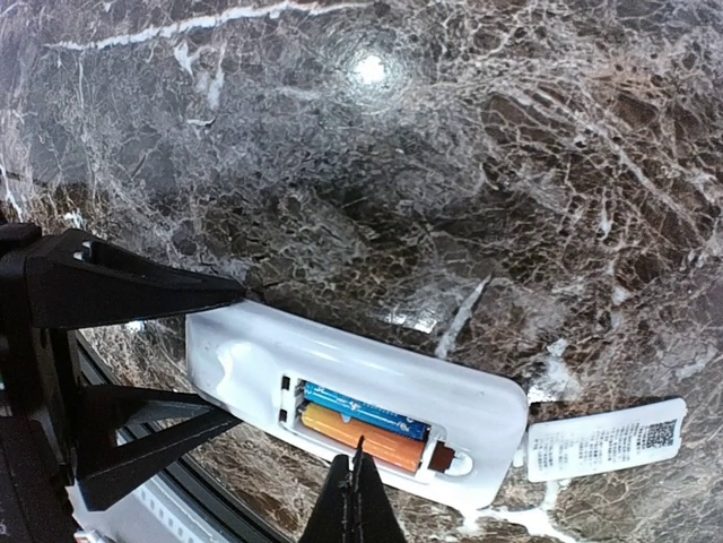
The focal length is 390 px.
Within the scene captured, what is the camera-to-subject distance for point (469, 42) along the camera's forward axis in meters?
0.10

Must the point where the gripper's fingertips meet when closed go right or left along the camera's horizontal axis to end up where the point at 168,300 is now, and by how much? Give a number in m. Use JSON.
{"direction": "left", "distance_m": 0.059}

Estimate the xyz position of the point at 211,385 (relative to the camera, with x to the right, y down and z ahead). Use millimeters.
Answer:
(-54, 44, 140)

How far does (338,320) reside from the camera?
5.33 inches

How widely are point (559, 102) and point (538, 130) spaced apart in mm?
11

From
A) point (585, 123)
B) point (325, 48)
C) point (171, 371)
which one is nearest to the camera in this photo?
point (585, 123)

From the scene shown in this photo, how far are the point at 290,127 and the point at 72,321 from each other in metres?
0.10

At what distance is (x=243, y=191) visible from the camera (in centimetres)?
14.2

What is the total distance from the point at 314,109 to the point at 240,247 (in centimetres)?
6.1

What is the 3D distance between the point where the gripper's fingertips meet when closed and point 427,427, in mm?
27

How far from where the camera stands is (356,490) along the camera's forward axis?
2.89 inches

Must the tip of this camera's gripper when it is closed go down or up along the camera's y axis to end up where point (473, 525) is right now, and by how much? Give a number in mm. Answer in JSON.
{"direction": "down", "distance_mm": 51}

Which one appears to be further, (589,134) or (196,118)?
(196,118)

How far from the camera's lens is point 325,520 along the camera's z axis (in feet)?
0.21

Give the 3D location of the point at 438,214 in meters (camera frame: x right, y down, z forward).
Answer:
(0.026, -0.017, 0.113)

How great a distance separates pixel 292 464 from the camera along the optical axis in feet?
0.54

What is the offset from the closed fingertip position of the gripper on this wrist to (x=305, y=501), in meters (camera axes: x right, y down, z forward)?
(-0.023, 0.060, 0.073)

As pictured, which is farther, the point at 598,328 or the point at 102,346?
the point at 102,346

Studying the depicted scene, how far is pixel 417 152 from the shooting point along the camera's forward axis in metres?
0.11

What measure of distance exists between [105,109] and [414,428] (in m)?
0.22

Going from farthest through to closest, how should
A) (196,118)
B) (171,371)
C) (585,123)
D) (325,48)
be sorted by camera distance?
(171,371) > (196,118) > (325,48) > (585,123)

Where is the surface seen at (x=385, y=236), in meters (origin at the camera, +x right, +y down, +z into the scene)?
(0.011, -0.011, 0.121)

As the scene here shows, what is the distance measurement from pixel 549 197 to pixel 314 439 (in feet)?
0.35

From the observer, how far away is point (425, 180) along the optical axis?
112mm

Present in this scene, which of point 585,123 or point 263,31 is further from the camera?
point 263,31

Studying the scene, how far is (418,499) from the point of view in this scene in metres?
0.14
